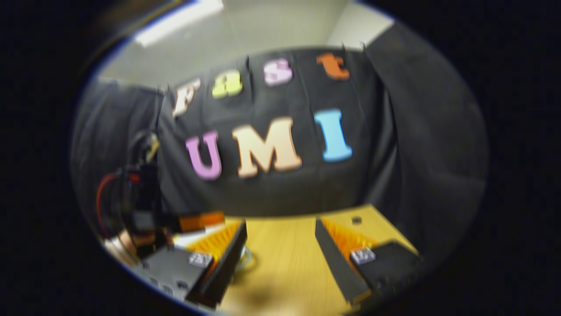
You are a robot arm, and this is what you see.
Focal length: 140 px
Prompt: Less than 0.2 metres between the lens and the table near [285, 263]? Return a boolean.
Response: False

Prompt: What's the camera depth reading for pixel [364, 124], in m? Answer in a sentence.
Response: Pixel [364, 124] sits about 0.690 metres away.

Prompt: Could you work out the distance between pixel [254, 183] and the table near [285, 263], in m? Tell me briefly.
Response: Best guess: 0.517 metres.

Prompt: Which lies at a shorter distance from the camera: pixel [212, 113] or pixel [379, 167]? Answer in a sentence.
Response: Pixel [379, 167] is closest.

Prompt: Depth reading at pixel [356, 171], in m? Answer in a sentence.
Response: It's 0.700 metres away.

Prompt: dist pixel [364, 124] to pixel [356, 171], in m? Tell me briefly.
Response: Looks like 0.313 metres.

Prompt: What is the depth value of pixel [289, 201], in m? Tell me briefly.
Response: Maybe 0.768 metres.

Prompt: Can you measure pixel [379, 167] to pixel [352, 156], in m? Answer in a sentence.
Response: The distance is about 0.209 metres.

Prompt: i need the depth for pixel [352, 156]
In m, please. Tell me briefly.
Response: Approximately 0.701 metres.

